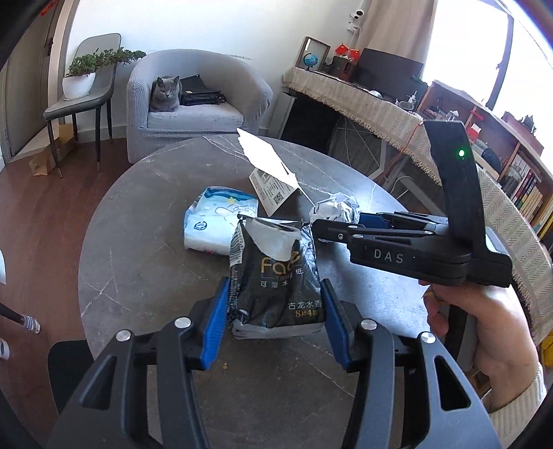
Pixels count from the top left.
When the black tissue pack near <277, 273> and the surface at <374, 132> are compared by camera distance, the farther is the surface at <374, 132>.
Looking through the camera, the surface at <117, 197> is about 172 millimeters away.
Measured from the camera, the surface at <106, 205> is 160 millimeters away.
